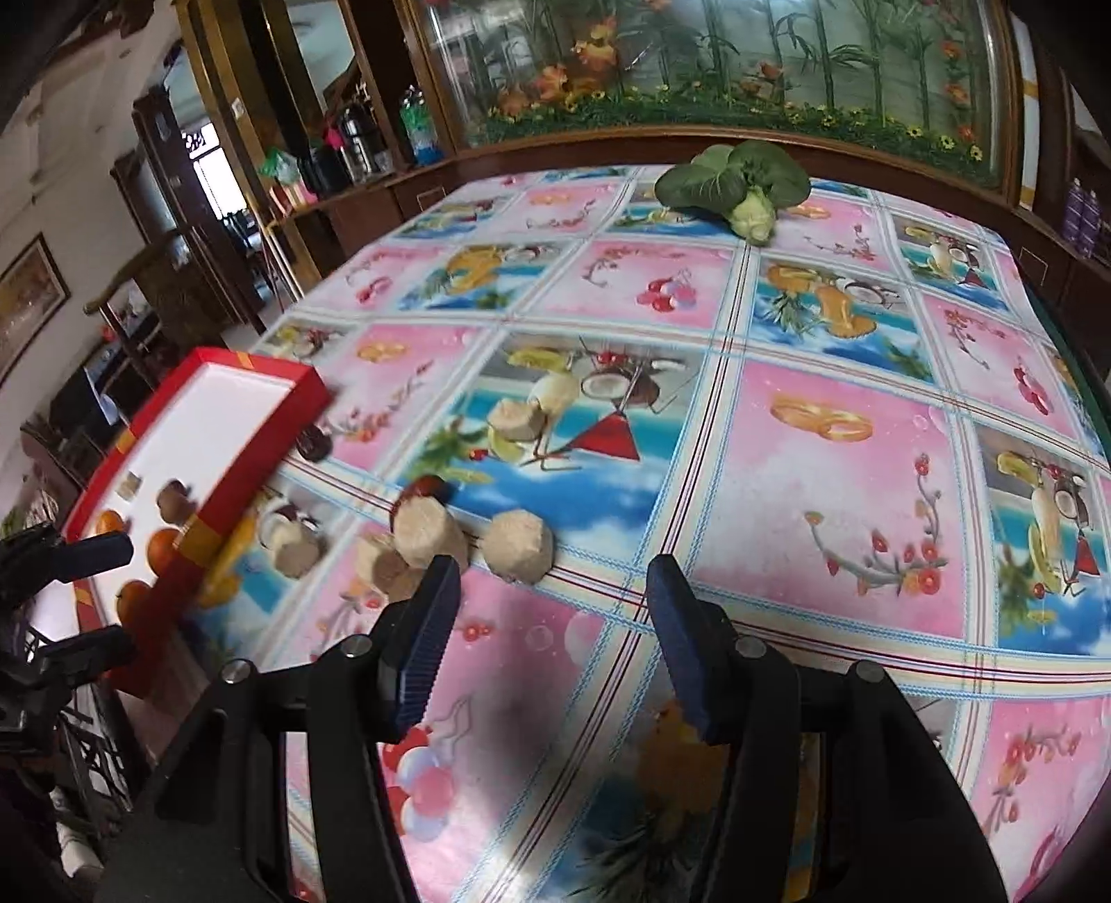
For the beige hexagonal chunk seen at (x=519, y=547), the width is 26 millimeters.
